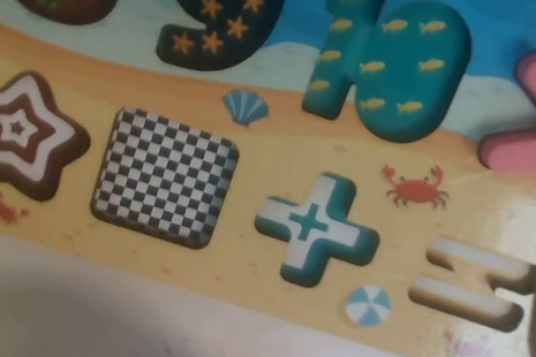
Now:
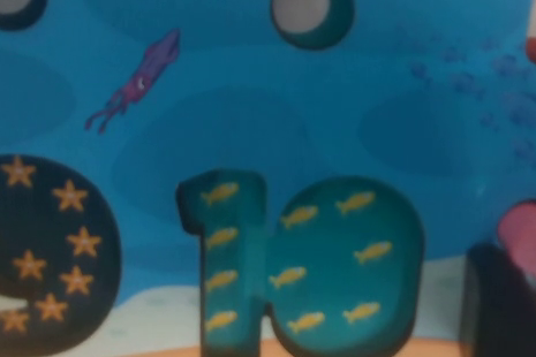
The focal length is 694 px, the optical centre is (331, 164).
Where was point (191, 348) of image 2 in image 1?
[299, 93]
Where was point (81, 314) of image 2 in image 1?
[236, 47]
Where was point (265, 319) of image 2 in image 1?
[353, 87]
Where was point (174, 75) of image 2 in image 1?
out of view
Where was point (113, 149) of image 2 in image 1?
out of view
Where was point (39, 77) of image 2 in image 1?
out of view
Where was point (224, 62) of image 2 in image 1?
out of view
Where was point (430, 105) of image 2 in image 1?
out of view
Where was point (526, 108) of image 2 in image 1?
out of view
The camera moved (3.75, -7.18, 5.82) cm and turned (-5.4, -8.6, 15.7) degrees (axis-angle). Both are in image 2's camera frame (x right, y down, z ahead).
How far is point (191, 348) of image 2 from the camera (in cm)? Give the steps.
Match in image 1: (299, 93)
Lens distortion: small
Corrected for the turn = (299, 93) rotated by (5.4, 8.6, -15.7) degrees = (375, 24)
Shift in y = 24 − 348 = -324 px
Pixels from centre = 24 − 164 = -140 px
Depth = (focal length × move down − pixels from centre × move ahead) / shift = (694 × (-7.18) − (-140) × 5.82) / (-324) = (-4982.92 − (-814.8)) / (-324) = -4168.12 / (-324) = 12.9 cm
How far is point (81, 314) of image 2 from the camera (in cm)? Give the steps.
Match in image 1: (236, 47)
Lens distortion: small
Corrected for the turn = (236, 47) rotated by (5.4, 8.6, -15.7) degrees = (302, -3)
Shift in y = -3 − 314 = -317 px
Pixels from centre = -3 − 164 = -167 px
Depth = (focal length × move down − pixels from centre × move ahead) / shift = (694 × (-7.18) − (-167) × 5.82) / (-317) = (-4982.92 − (-971.94)) / (-317) = -4010.98 / (-317) = 12.7 cm
